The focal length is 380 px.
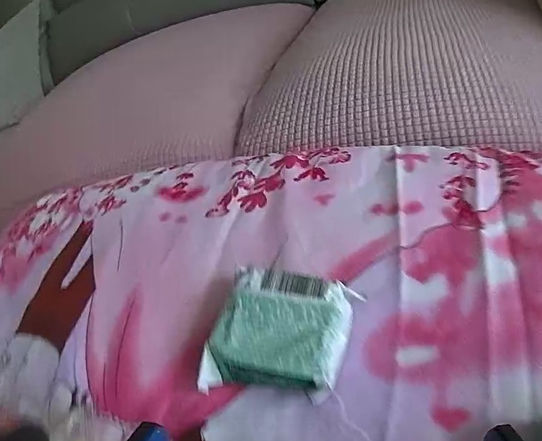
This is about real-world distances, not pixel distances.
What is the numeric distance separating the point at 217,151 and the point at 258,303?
0.807 ft

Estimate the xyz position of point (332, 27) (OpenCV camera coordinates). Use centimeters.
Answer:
(7.3, -27.5, 47.4)

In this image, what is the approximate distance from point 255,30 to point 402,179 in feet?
1.621

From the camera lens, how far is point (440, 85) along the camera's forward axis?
11.60 inches

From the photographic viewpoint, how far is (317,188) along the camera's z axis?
0.249 metres

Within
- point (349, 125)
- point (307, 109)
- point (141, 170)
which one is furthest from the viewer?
point (141, 170)

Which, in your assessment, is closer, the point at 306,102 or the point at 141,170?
the point at 306,102

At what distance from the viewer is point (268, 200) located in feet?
0.836

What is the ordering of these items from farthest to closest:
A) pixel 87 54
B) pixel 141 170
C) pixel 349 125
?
pixel 87 54 > pixel 141 170 > pixel 349 125

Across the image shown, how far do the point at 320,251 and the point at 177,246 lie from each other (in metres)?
0.099

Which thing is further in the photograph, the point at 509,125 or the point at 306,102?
the point at 306,102

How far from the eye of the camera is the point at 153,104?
1.543 ft

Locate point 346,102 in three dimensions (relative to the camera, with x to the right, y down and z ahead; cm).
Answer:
(6.3, -10.8, 32.2)

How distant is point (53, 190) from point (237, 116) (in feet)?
0.830

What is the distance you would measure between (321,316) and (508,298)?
0.316 feet

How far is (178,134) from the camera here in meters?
0.405

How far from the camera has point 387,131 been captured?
0.937 ft

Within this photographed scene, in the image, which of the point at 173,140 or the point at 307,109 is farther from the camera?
the point at 173,140

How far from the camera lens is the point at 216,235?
247 mm

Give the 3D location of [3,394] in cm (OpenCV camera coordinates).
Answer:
(-21.2, 11.2, 21.2)

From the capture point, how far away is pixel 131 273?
24.7 centimetres

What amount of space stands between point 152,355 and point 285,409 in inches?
3.43

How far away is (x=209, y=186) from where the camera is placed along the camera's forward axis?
11.33 inches
